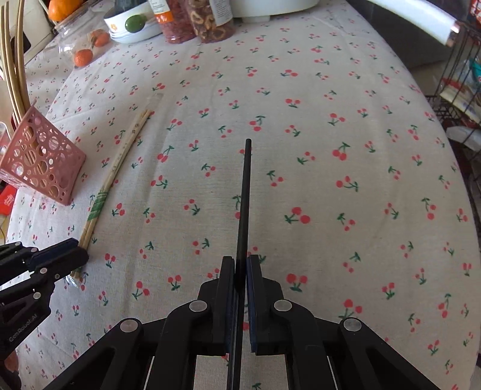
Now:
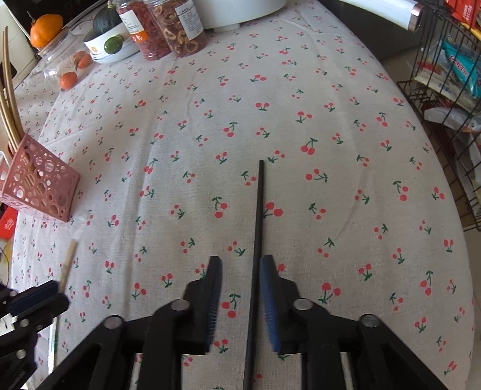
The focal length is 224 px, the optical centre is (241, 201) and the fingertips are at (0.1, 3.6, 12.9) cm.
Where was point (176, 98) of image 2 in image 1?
[199, 84]
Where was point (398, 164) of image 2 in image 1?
[428, 181]
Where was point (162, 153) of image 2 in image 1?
[179, 141]
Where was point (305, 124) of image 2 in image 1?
[337, 127]
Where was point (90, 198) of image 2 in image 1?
[95, 182]
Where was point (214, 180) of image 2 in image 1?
[237, 176]
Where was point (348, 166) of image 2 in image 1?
[379, 177]
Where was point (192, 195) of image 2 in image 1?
[210, 190]
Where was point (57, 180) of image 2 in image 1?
[61, 159]
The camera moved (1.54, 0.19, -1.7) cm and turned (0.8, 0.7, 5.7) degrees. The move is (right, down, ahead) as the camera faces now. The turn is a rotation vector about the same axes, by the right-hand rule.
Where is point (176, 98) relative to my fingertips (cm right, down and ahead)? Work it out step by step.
Match in image 1: (199, 84)
Lens distortion: too large to triangulate
Estimated depth ~ 23.5 cm
Right of the camera ~ -7.6 cm
Down from the camera ~ -12.2 cm
Offset = (right, down, depth) - fingertips = (-7.6, -12.2, 23.5) - (0.1, 3.6, 12.9) = (-7.7, -15.8, 10.6) cm
Between the fingers? no
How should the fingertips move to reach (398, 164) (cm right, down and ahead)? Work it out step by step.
Match in image 1: (428, 181)
Lens distortion: too large to triangulate
Estimated depth ~ 15.7 cm
Right of the camera ~ 13.7 cm
Down from the camera ~ -3.3 cm
Offset = (right, down, depth) - fingertips = (13.7, -3.3, 15.7) - (0.1, 3.6, 12.9) = (13.6, -6.9, 2.8) cm
Between the fingers? no
